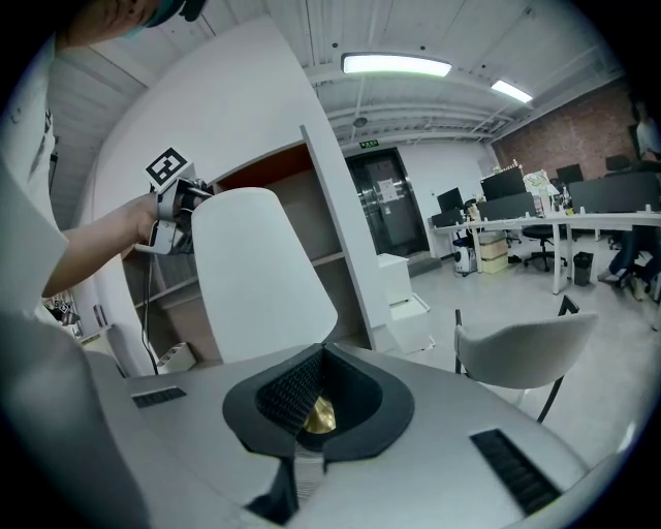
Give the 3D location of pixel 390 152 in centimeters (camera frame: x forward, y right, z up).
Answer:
(374.8, 178.5, 316.7)

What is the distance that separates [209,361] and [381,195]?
14.888 feet

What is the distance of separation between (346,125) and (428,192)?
2.90 meters

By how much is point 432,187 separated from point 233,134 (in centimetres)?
503.0

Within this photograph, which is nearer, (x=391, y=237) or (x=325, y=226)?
(x=325, y=226)

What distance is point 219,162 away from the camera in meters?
0.53

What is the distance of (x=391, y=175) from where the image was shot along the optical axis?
3836 mm

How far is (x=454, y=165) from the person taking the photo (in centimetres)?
362.7

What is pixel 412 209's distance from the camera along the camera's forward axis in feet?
12.85

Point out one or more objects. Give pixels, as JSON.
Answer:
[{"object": "shade", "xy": [258, 274]}]

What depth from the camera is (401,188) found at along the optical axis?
3869mm

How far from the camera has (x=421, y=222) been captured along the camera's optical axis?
394.6 cm

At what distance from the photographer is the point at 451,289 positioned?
7.429 feet

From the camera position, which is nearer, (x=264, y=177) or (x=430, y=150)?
(x=264, y=177)

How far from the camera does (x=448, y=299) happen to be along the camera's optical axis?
6.763 feet

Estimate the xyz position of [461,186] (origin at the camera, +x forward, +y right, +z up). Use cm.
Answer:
(368.7, 410.1, 237.3)

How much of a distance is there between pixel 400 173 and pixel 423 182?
76.4cm

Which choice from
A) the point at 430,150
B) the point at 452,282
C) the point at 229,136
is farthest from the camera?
the point at 430,150
